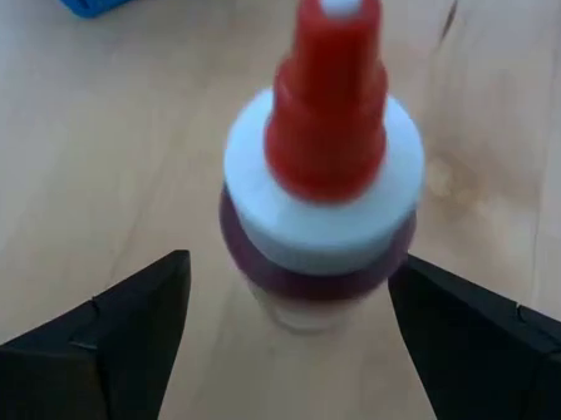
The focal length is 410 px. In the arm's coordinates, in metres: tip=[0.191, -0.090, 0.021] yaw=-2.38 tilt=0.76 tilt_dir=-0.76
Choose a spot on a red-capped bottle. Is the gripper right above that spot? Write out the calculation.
Red-capped bottle: at (323, 171)
Going straight down, the gripper lands at: (288, 269)
Offset right in the image ~ 0.002 m
Offset up in the image ~ -0.002 m
Image right, in the arm's axes = (cos(yaw), sin(yaw)) = (cos(-2.38), sin(-2.38)) = (-0.724, -0.690)
Image up, in the arm's axes = (-sin(yaw), cos(yaw)) = (0.690, -0.724)
Move = offset right * image right + offset up * image up = 0.002 * (-0.724, -0.690) + (-0.002) * (0.690, -0.724) = (-0.003, 0.000) m
Target = tip + move = (0.191, -0.090) + (-0.003, 0.000) = (0.188, -0.090) m
Distance to move = sqrt((-0.003)**2 + 0.000**2) = 0.003 m
Lined up (within 0.02 m)? 0.003 < 0.02, so yes
